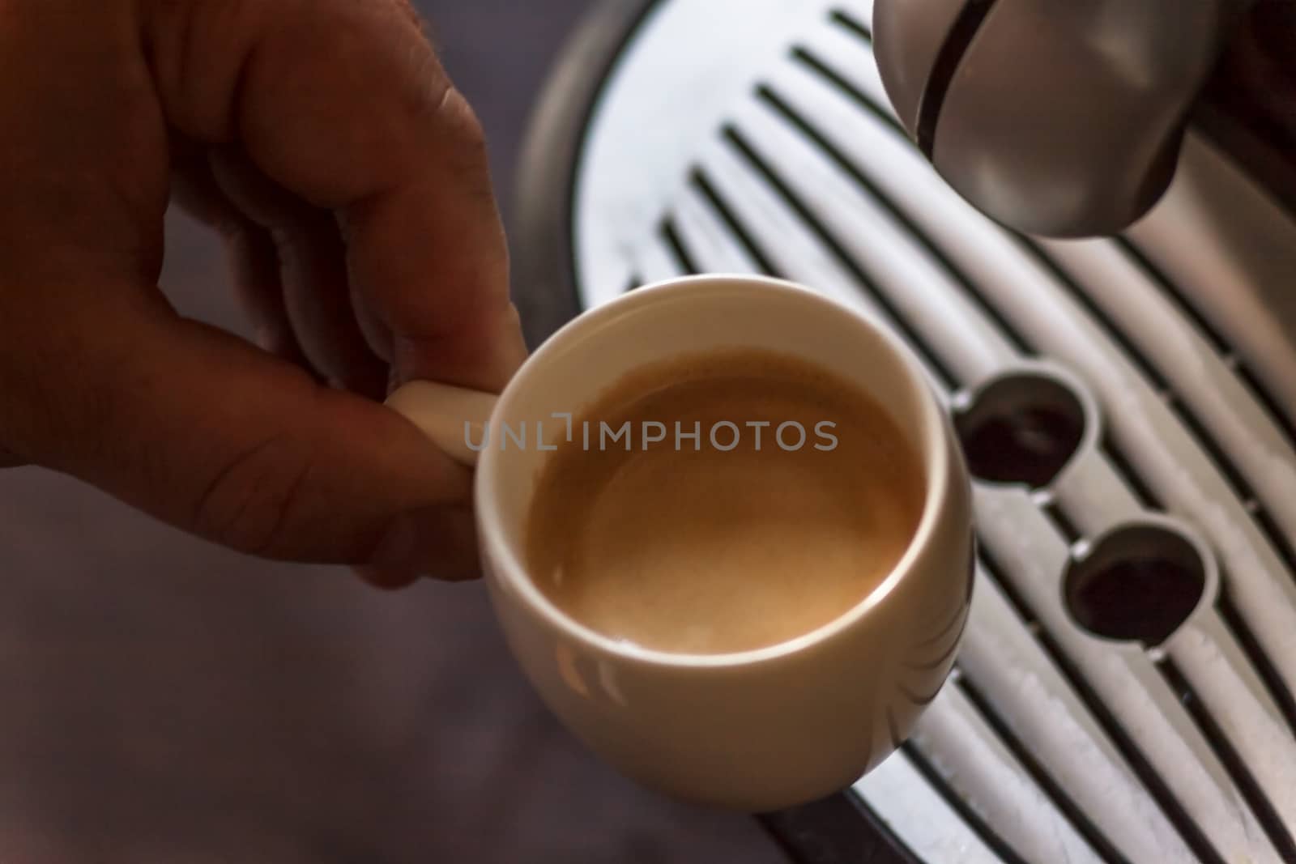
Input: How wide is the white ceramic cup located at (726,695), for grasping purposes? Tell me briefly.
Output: The white ceramic cup located at (726,695) has a width of 6.7 cm.
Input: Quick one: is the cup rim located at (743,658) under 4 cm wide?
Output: No
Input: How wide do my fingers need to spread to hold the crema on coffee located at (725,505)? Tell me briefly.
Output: The breadth of the crema on coffee located at (725,505) is about 5.8 cm.
